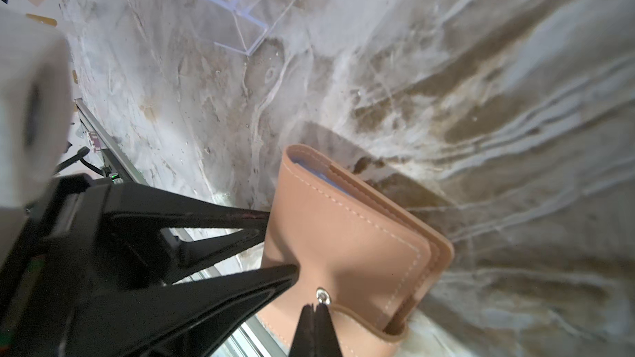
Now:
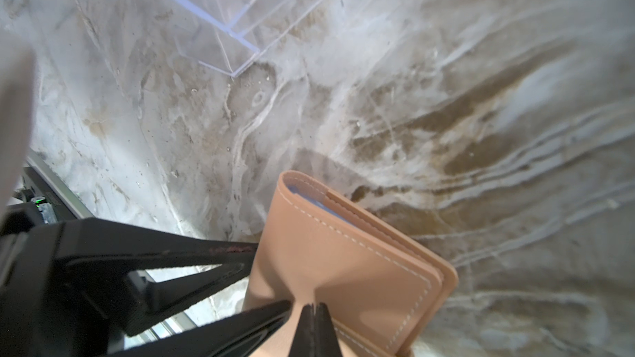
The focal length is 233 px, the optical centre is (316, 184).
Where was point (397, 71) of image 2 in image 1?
[396, 33]
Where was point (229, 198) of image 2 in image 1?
[249, 172]
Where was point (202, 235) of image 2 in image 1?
[230, 206]
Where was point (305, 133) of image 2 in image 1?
[310, 106]
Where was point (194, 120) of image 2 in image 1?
[219, 100]
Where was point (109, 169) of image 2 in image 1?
[160, 148]
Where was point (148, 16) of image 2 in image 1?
[180, 5]
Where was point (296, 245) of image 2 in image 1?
[299, 214]
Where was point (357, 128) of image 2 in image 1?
[358, 98]
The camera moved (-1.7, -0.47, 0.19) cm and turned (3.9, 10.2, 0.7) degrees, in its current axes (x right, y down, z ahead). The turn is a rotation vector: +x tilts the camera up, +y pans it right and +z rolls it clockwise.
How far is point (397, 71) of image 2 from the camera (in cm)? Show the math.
In image 1: (396, 33)
Lens distortion: small, but non-square pixels can throw off triangulation
Estimated depth ≈ 8.3 cm
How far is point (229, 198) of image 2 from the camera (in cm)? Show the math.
In image 1: (249, 172)
Lens distortion: small
Corrected for the turn = (249, 172) rotated by (-3.9, -10.2, -0.7) degrees = (201, 189)
Parallax in x = 201 - 229 = -28 px
Pixels from centre = 201 - 316 = -115 px
Depth = (focal length * move right - pixels from centre * move ahead) / parallax = (233 * (-1.7) - (-115) * 0.19) / (-28) = (-396.1 - (-21.85)) / (-28) = -374.25 / (-28) = 13.4 cm
